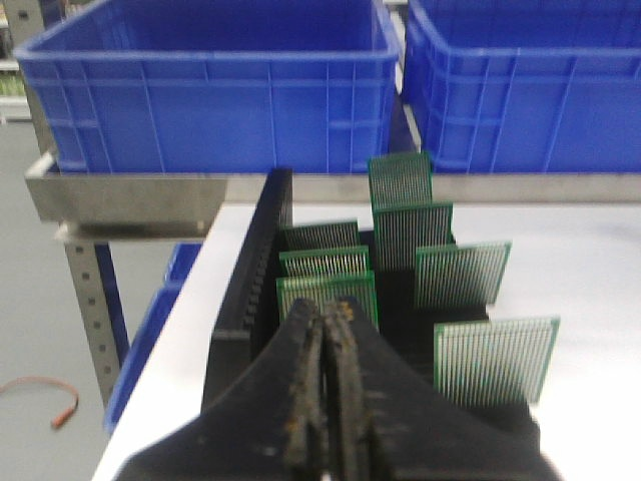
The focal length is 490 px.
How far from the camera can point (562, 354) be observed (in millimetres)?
373

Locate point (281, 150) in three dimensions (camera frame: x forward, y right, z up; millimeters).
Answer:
(596, -48, 82)

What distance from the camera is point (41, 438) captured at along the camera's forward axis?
3.899 feet

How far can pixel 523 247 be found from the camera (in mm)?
519

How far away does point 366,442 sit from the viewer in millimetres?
71

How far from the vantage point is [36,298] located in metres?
1.703

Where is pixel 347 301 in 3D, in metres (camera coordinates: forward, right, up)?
(0.120, 0.006, -0.020)

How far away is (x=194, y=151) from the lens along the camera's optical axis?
1.958 ft

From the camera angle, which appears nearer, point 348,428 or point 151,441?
point 348,428

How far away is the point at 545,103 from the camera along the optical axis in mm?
559

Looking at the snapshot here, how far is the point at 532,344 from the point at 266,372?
0.689 feet

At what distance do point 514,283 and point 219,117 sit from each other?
0.363 m

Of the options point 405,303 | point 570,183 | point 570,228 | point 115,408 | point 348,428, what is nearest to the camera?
point 348,428

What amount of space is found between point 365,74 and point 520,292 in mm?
275

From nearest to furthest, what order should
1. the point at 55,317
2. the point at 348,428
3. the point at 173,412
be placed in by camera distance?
the point at 348,428 → the point at 173,412 → the point at 55,317

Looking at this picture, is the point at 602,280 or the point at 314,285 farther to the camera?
the point at 602,280

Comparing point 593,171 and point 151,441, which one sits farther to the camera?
point 593,171

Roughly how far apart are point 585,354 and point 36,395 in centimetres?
138.7

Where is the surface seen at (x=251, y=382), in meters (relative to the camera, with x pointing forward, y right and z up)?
(0.082, -0.011, -0.027)

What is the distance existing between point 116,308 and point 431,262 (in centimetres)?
71.5

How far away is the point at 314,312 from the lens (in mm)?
118

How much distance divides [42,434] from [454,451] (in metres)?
1.425

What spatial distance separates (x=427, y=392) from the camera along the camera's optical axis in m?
0.077
